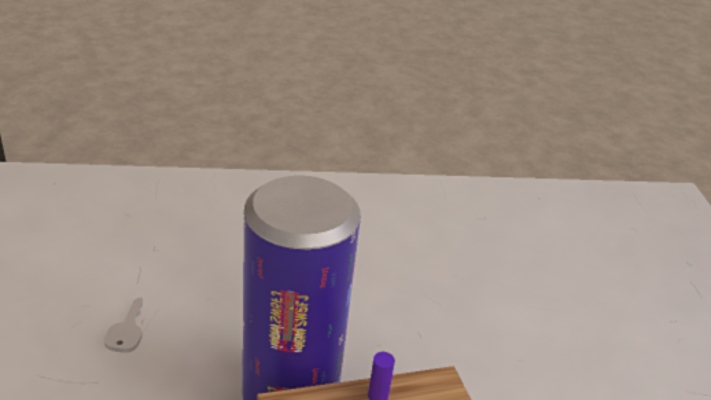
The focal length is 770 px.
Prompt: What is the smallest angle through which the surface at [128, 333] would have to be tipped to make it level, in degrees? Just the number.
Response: 0

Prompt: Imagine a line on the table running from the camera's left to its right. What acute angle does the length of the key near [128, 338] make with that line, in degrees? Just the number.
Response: 85

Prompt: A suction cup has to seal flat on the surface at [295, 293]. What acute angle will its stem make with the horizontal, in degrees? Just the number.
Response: 0

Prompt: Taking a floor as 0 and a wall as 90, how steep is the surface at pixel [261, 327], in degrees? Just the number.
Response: 90

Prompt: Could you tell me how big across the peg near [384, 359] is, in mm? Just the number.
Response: 10

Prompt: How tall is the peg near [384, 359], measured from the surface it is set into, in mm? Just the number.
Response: 26

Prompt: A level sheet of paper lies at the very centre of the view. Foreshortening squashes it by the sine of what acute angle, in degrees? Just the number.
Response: 35

